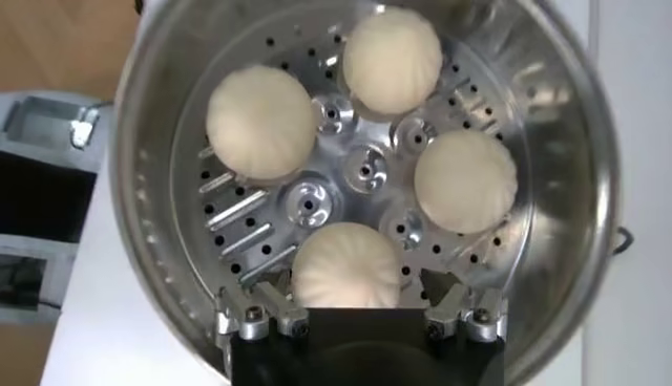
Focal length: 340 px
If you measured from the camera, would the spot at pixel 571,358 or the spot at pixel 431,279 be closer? the spot at pixel 431,279
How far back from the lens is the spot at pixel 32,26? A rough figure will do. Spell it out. one thousand one hundred seventy-nine millimetres
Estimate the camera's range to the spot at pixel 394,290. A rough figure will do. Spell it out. two hundred thirty-three millimetres
